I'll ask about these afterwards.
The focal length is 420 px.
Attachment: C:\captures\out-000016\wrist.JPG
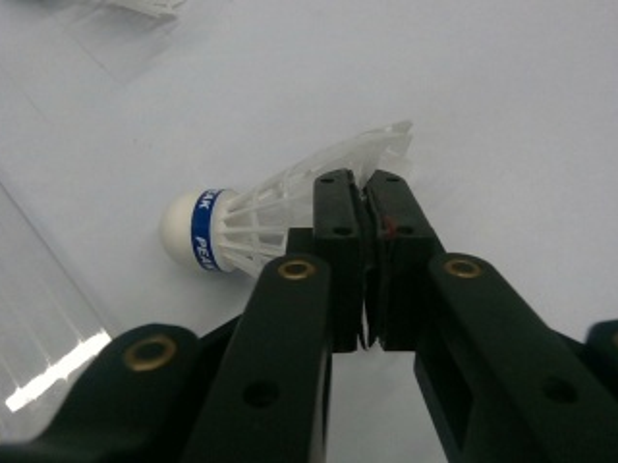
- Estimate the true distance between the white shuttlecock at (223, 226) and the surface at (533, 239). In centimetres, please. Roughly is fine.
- 10 cm.
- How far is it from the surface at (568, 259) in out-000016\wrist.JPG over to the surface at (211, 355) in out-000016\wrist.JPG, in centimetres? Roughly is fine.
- 13 cm.
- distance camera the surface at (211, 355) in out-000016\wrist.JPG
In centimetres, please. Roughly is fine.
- 7 cm.
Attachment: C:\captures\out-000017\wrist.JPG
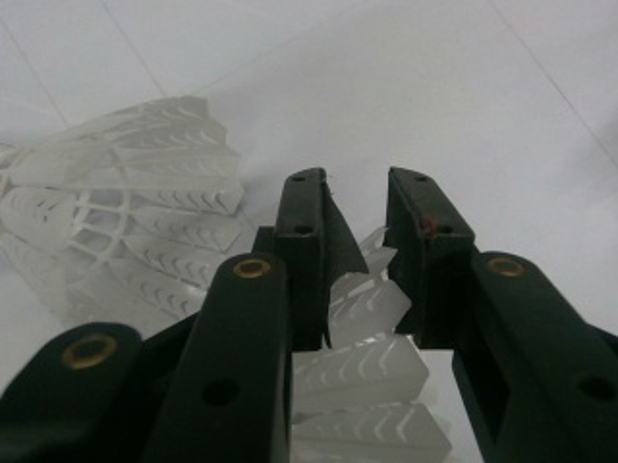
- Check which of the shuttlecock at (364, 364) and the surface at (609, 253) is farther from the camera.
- The surface at (609, 253).
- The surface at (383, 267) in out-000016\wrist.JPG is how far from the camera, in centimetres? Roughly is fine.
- 9 cm.
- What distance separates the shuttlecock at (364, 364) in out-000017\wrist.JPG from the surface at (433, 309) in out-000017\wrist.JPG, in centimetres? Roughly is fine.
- 2 cm.
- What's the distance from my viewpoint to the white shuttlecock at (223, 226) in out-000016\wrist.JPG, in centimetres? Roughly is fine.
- 12 cm.
